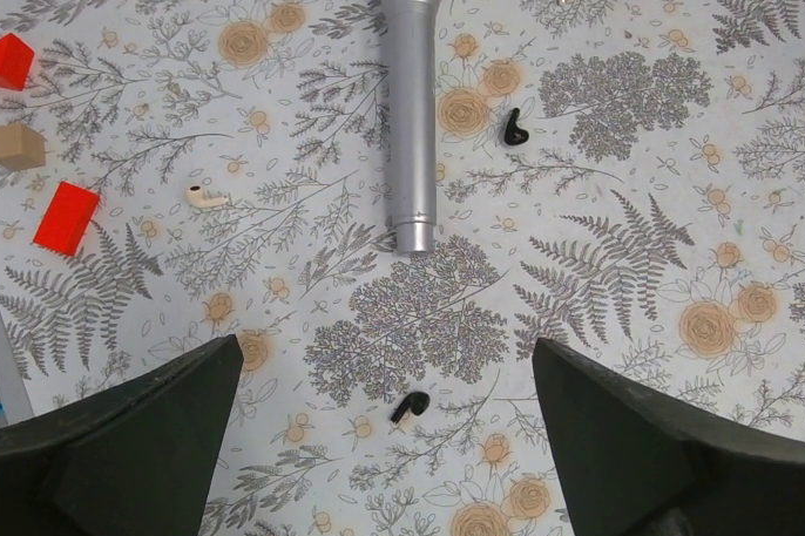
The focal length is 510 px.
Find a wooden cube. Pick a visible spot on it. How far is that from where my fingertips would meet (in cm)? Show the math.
Where the fingertips would meet: at (383, 350), depth ≈ 14.9 cm
Wooden cube: at (17, 151), depth ≈ 36.3 cm
Forward = object depth − fingertip depth = 36.3 − 14.9 = 21.4 cm
Right of the fingertips ≈ -27.0 cm
Down from the fingertips ≈ -11.7 cm
Straight-line distance = √(forward² + right² + down²) = √(21.4² + (-27.0)² + (-11.7)²) = 36.4 cm
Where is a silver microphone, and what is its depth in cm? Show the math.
Pixel: (414, 123)
Opposite edges: (390, 127), (434, 127)
Span in pixels = 434 − 390 = 44 px
Physical span ≈ 3.1 cm
Distance = focal length × physical span ÷ span in pixels = 510 × 3.1 ÷ 44 = 35.9 cm
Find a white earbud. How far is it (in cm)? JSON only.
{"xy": [196, 194], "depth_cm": 37.3}
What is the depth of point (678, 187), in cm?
37.3
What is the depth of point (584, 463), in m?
0.11
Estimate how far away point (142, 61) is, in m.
0.40
